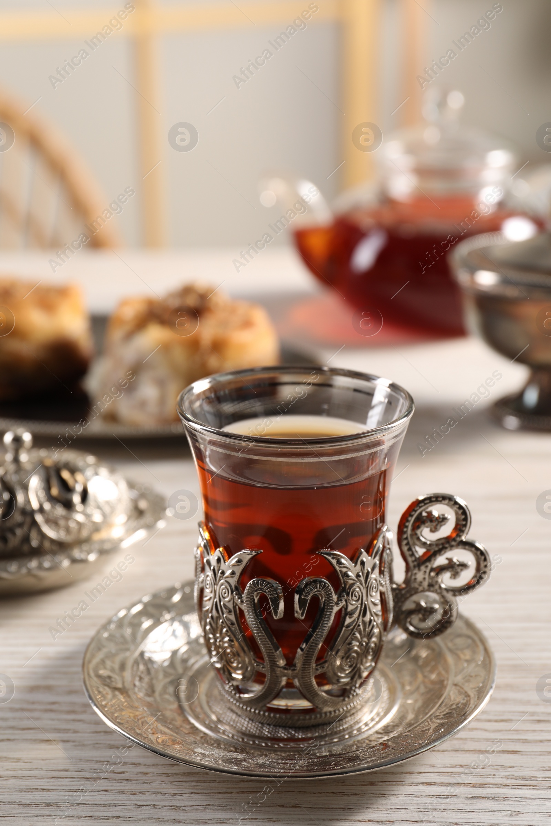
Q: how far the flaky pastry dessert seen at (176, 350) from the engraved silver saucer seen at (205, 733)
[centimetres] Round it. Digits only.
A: 25
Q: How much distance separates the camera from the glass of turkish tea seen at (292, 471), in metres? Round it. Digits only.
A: 0.37
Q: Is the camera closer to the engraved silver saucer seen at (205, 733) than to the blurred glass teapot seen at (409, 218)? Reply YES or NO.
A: YES
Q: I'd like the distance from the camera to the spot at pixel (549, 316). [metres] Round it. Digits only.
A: 0.57
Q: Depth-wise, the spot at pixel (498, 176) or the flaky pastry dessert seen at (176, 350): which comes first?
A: flaky pastry dessert seen at (176, 350)
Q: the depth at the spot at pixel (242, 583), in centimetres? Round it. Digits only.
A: 38
